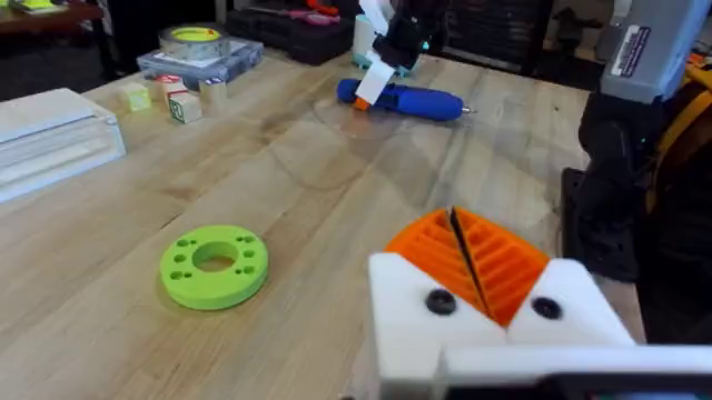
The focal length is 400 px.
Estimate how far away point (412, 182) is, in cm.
51.2
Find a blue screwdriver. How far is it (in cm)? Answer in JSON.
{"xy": [434, 105], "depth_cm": 63.4}
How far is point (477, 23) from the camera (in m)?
1.737
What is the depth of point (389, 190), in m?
0.494
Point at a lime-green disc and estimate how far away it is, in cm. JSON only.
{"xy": [201, 289], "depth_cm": 32.4}
